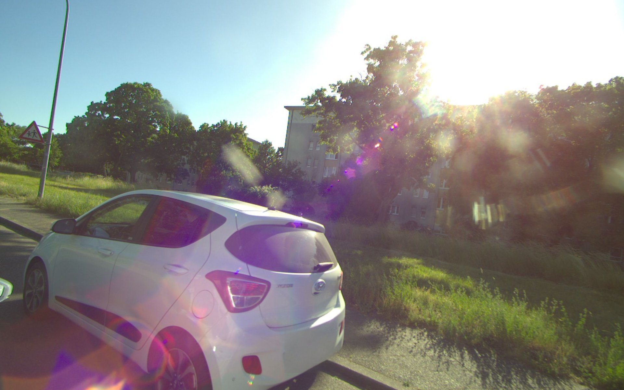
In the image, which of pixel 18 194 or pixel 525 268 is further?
pixel 18 194

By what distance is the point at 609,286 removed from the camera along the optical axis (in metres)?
9.76

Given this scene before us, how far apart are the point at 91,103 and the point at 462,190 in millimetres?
50296

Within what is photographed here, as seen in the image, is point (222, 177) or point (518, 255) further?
point (222, 177)

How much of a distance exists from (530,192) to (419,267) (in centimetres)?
1559

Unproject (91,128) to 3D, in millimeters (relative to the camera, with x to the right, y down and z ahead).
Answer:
(-30724, -9963, 44306)

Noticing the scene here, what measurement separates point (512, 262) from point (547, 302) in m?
4.95

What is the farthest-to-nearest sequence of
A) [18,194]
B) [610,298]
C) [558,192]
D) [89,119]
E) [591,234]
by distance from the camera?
[89,119]
[558,192]
[591,234]
[18,194]
[610,298]

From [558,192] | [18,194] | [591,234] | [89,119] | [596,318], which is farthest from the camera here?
[89,119]

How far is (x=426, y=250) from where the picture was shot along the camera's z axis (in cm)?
1247

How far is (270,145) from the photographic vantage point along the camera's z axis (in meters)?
70.5

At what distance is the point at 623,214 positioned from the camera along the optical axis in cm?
1925

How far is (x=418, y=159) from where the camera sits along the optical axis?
17.5 meters

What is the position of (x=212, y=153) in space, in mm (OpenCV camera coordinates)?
(-17984, -8579, 57247)

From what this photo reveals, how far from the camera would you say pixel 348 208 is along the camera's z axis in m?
30.9

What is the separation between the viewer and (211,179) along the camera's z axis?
56830 mm

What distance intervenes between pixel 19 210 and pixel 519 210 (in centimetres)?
2585

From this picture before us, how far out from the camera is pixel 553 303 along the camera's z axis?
6.84m

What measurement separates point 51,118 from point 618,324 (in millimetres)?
17781

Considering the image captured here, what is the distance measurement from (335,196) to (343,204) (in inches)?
42.6

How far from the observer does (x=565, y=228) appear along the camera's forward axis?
2216cm

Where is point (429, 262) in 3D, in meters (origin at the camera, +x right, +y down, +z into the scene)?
(3.93, 1.92, 10.88)

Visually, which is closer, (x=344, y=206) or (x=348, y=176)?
(x=344, y=206)
